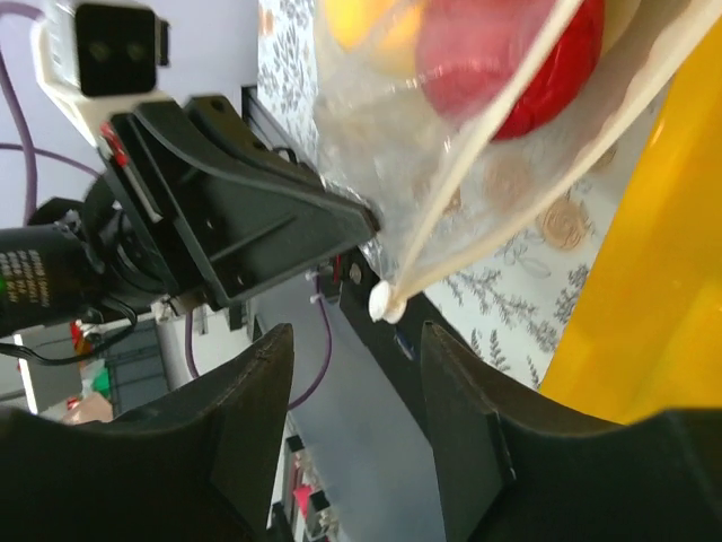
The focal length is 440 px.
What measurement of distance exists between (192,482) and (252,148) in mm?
172

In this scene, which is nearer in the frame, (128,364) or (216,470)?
(216,470)

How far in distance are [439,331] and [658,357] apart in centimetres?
11.7

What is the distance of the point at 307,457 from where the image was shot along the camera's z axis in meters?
0.77

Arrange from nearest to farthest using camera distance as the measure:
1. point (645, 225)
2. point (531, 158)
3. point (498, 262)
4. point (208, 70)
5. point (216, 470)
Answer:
point (216, 470) < point (645, 225) < point (531, 158) < point (498, 262) < point (208, 70)

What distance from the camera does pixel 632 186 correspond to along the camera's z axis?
0.420 ft

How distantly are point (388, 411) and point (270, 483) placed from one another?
351 millimetres

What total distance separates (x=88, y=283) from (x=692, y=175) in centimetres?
26.7

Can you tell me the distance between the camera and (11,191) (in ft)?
1.93

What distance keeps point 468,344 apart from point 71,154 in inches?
23.00

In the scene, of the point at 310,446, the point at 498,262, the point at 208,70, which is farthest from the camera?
the point at 310,446

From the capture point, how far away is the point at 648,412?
0.653 ft

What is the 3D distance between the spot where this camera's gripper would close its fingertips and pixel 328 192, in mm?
61

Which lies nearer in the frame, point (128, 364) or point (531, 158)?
point (531, 158)

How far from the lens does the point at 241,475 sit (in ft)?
0.28

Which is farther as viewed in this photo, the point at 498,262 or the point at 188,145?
the point at 498,262

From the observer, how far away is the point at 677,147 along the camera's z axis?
0.12 meters

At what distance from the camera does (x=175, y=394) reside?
87 millimetres

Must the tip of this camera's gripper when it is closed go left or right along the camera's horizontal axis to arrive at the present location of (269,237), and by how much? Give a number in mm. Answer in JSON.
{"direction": "left", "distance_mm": 39}

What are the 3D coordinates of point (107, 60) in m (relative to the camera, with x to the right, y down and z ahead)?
(-0.112, -0.095, 0.193)

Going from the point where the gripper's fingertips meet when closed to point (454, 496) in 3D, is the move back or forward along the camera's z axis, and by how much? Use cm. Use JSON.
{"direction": "back", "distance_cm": 5.3}

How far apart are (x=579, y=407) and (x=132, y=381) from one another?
9.049ft

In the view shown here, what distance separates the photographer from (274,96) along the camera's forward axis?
0.56m

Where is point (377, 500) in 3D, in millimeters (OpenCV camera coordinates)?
(19, 264, 517)

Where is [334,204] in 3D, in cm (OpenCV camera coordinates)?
(-1.0, -2.7, 17.1)

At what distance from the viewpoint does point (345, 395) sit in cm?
54.1

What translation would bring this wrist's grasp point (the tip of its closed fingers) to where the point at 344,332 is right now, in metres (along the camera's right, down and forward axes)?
(-0.018, 0.045, 0.357)
